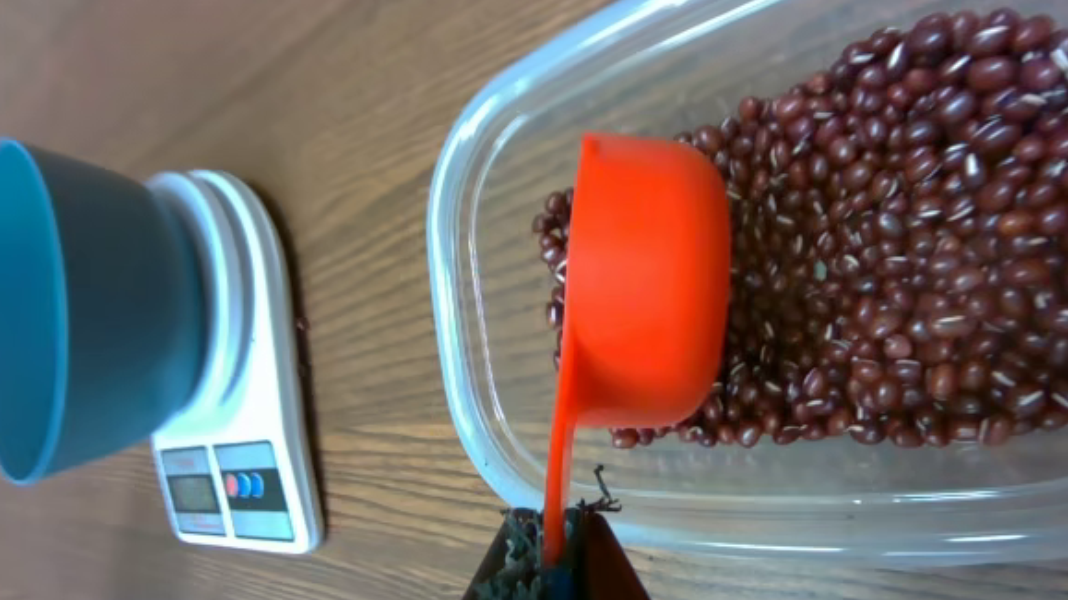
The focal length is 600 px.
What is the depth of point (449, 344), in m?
0.159
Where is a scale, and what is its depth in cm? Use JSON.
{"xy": [231, 453], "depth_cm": 33.4}
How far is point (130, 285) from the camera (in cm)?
26.4
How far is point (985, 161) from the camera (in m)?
0.123
